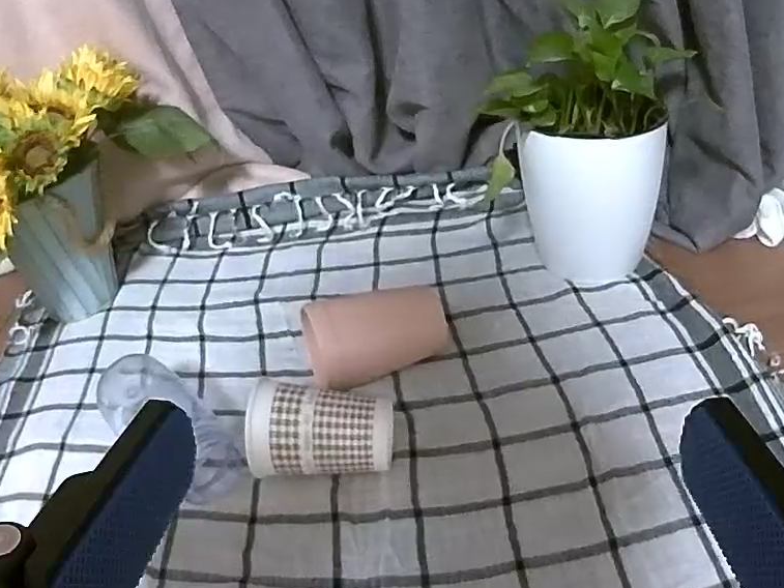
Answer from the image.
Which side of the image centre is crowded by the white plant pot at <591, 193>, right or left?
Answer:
right
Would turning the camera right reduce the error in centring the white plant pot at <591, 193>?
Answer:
yes
